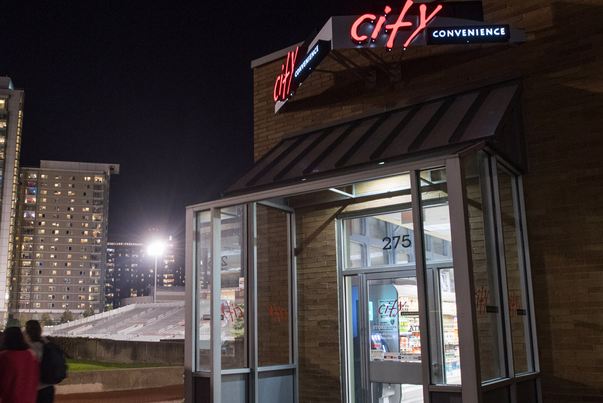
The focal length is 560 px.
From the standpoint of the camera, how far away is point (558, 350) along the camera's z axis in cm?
630

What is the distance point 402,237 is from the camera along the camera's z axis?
751 cm

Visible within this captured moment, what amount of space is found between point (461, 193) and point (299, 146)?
3269 mm

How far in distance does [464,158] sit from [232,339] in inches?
144

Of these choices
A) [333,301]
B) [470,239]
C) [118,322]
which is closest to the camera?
[470,239]

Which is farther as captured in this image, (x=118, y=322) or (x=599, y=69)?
(x=118, y=322)

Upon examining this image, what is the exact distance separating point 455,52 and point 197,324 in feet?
16.2

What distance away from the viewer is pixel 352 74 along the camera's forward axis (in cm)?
858

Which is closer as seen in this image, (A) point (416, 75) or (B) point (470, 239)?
(B) point (470, 239)

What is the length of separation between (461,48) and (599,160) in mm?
2301

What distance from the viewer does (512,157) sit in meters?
6.33

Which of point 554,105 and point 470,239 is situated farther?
point 554,105

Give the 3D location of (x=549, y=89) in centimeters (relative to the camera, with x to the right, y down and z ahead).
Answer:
(287, -131, 691)

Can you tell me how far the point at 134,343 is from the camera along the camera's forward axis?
2118 centimetres

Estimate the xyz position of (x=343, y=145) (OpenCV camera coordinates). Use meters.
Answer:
(0.49, -0.69, 7.00)

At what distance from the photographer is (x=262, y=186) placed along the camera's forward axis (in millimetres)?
6569

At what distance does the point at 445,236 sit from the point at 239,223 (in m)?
2.67

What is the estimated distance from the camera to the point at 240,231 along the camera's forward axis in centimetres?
762

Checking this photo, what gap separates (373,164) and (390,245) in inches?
79.2

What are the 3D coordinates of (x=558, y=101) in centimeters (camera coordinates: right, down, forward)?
(293, -115, 682)

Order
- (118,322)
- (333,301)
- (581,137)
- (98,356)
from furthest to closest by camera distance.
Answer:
(118,322)
(98,356)
(333,301)
(581,137)

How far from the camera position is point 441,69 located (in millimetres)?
7792

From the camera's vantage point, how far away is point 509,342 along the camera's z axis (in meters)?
5.65
